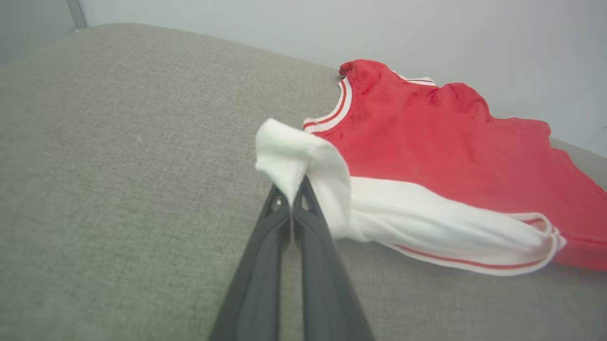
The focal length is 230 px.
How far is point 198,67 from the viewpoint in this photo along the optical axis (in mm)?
272

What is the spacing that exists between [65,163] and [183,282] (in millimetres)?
121

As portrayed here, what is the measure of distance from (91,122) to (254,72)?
0.176 metres

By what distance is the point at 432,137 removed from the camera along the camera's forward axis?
265mm

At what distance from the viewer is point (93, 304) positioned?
0.358 feet

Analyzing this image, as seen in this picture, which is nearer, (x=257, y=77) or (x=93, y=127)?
(x=93, y=127)

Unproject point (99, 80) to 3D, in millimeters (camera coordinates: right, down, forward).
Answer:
(-197, -81, 219)

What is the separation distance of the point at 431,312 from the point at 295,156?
14.1cm

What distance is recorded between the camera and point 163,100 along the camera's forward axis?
216 millimetres

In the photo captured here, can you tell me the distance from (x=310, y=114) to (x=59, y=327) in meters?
0.233

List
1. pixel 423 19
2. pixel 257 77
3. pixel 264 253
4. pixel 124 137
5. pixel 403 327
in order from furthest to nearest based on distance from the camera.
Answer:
1. pixel 423 19
2. pixel 257 77
3. pixel 124 137
4. pixel 403 327
5. pixel 264 253

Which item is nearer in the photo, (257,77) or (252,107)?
(252,107)

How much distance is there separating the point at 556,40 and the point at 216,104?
699mm

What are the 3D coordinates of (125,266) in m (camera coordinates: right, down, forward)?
(-0.095, 0.056, 0.122)

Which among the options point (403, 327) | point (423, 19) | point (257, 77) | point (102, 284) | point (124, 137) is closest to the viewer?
point (102, 284)

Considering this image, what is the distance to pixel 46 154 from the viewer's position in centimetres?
15.5

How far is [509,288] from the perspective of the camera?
0.545 feet

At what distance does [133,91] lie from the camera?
21.7 cm

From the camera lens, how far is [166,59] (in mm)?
270

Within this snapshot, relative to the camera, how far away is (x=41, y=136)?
0.539 feet

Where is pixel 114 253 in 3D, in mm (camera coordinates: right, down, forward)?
(-104, 50, 125)

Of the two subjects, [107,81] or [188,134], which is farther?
[107,81]

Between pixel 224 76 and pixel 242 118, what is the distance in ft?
0.265
